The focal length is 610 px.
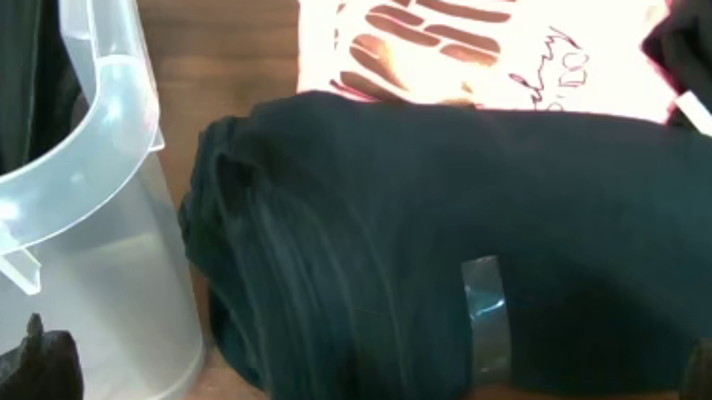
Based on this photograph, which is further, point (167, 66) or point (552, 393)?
point (167, 66)

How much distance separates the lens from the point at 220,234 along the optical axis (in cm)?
22.6

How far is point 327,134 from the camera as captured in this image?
23.4 cm

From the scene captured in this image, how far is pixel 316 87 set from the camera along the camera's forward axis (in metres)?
0.276

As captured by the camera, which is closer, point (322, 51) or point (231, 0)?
point (322, 51)

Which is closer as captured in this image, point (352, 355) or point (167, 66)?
point (352, 355)

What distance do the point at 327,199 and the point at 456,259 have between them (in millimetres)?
49

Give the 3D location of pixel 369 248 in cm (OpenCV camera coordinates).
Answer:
(0.5, 1.6, 20.6)

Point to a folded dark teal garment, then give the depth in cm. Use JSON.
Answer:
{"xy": [499, 250], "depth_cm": 20.2}

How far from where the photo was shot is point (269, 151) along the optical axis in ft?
0.755

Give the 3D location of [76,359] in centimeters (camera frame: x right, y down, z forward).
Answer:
(-4.4, 2.5, 9.9)

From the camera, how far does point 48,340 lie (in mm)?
91

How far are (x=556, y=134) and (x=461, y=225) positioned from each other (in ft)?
0.182

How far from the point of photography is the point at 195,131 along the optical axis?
0.295m

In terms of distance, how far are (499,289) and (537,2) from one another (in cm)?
15.1

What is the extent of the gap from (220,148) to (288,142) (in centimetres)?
2.7

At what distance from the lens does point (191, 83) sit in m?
0.315

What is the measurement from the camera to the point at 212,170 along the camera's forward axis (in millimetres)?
232
